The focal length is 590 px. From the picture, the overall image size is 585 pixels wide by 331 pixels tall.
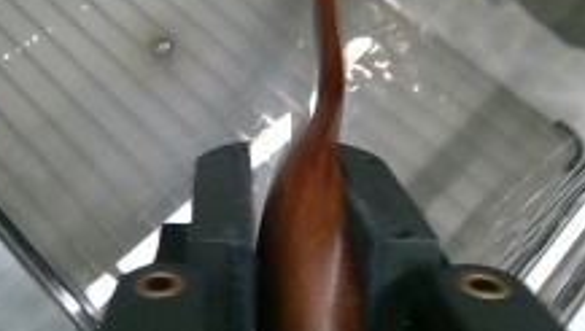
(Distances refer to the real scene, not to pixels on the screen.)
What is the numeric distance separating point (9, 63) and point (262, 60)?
0.09 metres

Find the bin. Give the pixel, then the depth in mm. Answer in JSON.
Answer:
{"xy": [71, 60], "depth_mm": 197}

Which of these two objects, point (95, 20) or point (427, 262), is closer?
point (427, 262)

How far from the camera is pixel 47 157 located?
7.14 inches

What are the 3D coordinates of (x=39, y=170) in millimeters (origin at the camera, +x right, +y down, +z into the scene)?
(-81, 2, 179)

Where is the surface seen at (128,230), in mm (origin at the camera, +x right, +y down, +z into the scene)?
(-50, 20, 175)

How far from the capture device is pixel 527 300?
0.07m

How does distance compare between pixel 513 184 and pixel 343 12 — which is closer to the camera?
pixel 513 184

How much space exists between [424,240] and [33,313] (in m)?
0.13

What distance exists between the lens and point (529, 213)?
0.19m

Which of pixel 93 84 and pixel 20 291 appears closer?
pixel 20 291

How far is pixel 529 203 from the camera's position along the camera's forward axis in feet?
0.63

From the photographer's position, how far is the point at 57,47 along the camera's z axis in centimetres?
19.8

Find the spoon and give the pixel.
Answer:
(311, 238)

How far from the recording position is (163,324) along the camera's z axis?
0.203 ft

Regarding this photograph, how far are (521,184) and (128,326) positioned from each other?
16.0cm

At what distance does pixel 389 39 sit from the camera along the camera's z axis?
21.1cm

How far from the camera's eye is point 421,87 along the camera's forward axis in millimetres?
204

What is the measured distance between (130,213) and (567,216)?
0.14m
